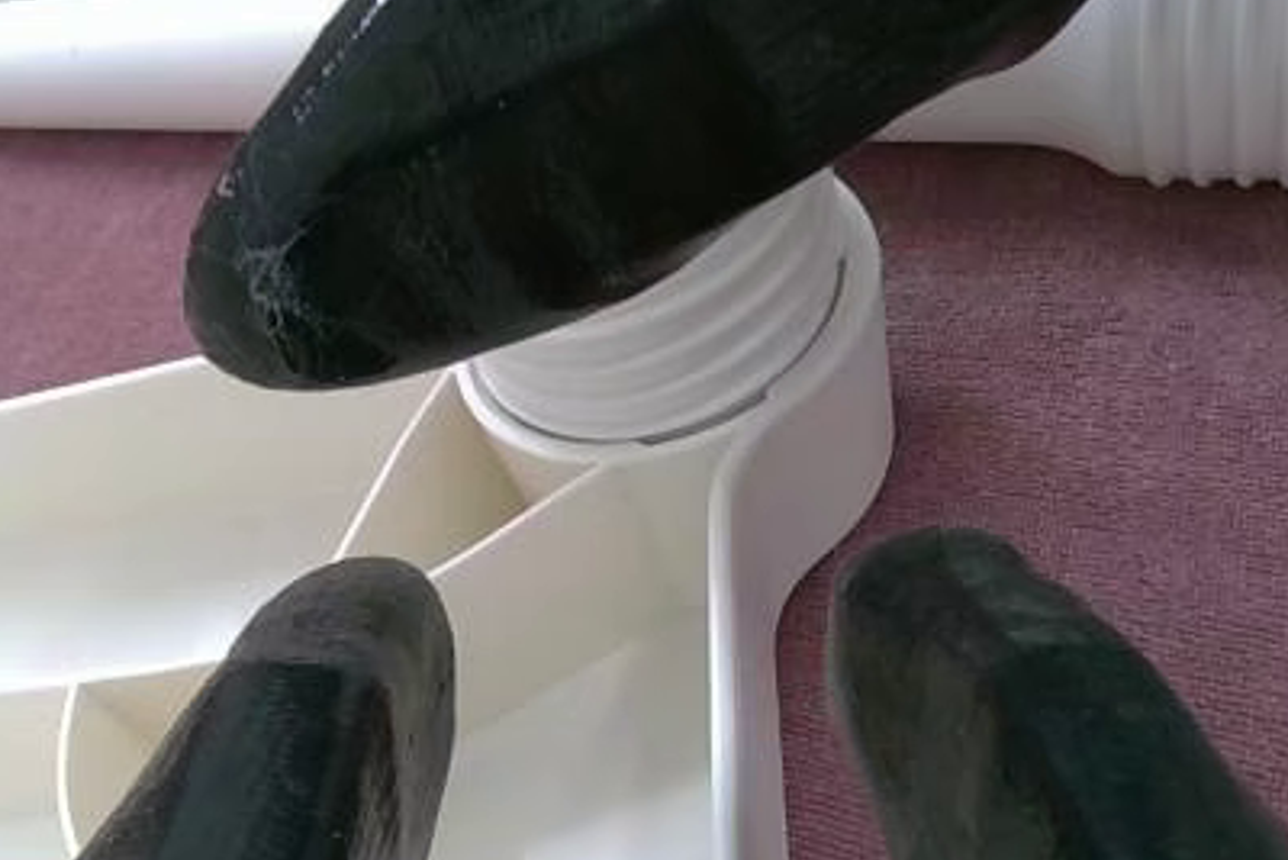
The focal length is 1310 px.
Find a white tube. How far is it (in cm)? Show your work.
Location: (191, 53)
Edge pixels: (39, 1), (54, 126)
Span in pixels = sqrt((54 - 39)**2 + (126 - 1)**2) = 126 px
Actual span ~ 2.6 cm
Distance = focal length * actual span / span in pixels = 1310 * 2.6 / 126 = 27.0 cm
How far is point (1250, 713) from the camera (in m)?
0.130
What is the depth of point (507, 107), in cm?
7.6
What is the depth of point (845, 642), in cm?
9.9
